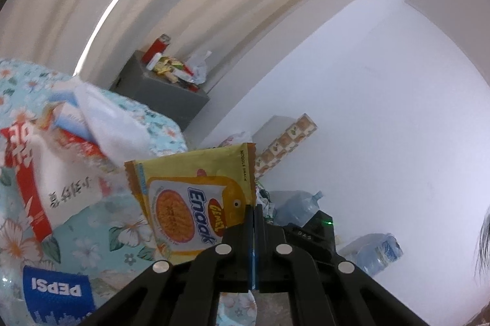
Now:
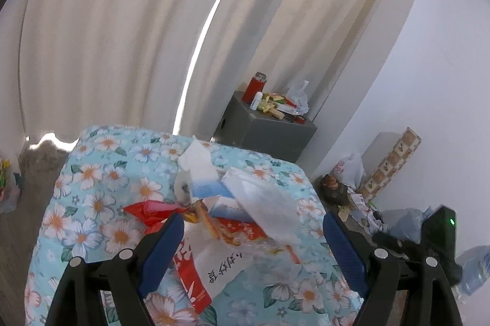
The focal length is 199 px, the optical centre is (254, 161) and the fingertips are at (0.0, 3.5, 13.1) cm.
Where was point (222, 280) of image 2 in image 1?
[65, 209]
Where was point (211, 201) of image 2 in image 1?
[58, 108]
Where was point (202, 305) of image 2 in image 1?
[41, 231]
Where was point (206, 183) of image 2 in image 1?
[61, 92]
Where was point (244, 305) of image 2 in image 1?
[88, 244]
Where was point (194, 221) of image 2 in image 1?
[42, 130]
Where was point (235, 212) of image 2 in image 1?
[78, 125]
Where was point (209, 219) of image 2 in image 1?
[54, 129]
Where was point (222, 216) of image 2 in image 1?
[67, 129]
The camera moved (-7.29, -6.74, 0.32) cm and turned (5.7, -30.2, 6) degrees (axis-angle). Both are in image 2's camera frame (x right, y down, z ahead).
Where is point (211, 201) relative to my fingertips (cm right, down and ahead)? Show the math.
In image 1: (58, 108)
Lens distortion: too large to triangulate
Estimated depth ≈ 21.9 cm
Right of the camera ≈ -4.9 cm
Down from the camera ≈ 4.5 cm
From the fingertips = (right, down, depth) - fingertips = (-4.9, 4.5, 21.9) - (0.0, 3.5, 13.1) = (-4.9, 1.0, 8.8) cm
Is that point where the fingertips would close? no
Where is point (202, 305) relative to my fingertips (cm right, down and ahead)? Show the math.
In image 1: (41, 231)
Lens distortion: too large to triangulate
Estimated depth ≈ 19.1 cm
Right of the camera ≈ -6.5 cm
Down from the camera ≈ 17.8 cm
From the fingertips = (right, down, depth) - fingertips = (-6.5, 17.8, 19.1) - (0.0, 3.5, 13.1) = (-6.5, 14.3, 6.0) cm
Is that point where the fingertips would close? no
